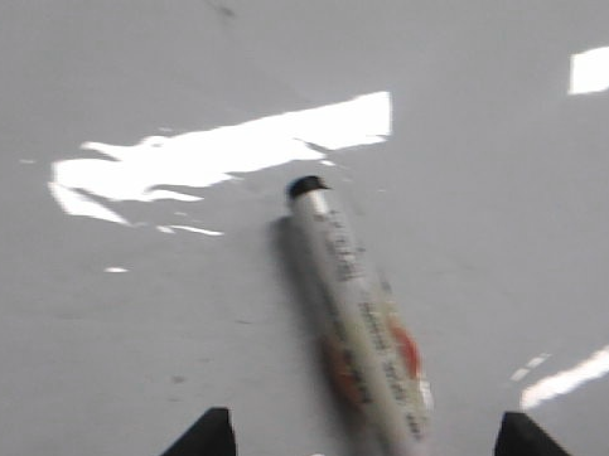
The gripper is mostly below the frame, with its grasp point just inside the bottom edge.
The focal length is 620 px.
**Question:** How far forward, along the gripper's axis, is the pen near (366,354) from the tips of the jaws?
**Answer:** Roughly 85 millimetres.

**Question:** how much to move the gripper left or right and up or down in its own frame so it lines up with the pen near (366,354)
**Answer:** 2 millimetres to the right and 23 millimetres down.

